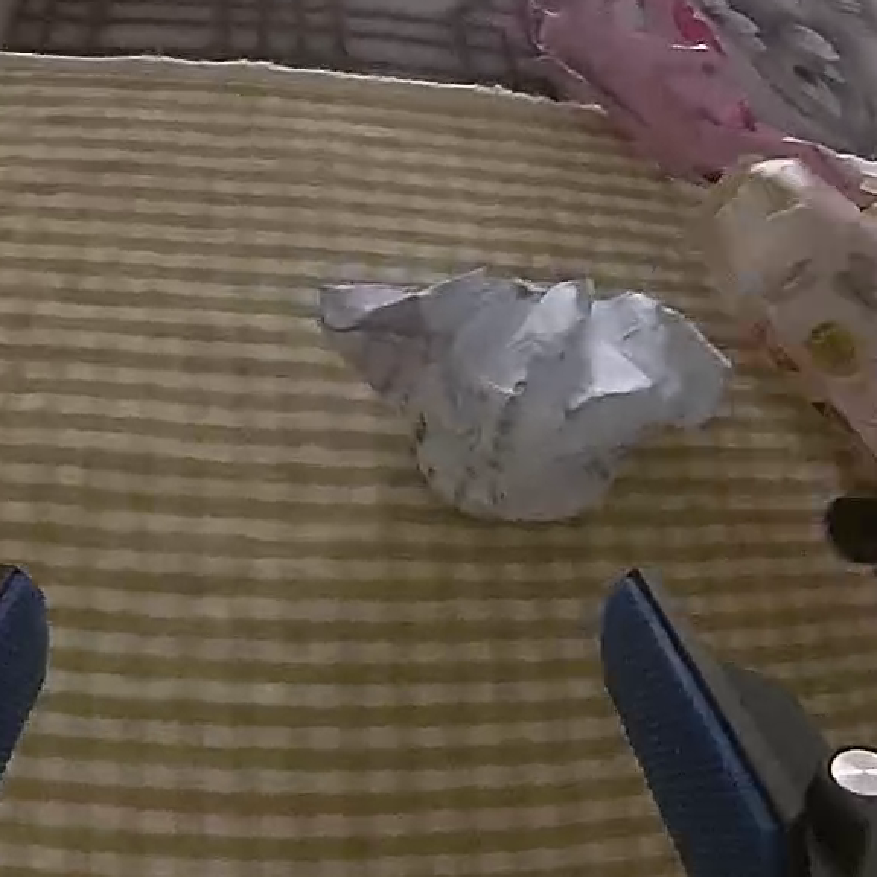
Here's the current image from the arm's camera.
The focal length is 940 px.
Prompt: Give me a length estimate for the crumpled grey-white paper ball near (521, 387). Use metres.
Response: 0.083 m.

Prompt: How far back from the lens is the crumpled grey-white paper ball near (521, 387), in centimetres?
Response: 20.1 cm.

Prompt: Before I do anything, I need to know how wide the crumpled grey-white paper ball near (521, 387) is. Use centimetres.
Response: 5.5 cm.

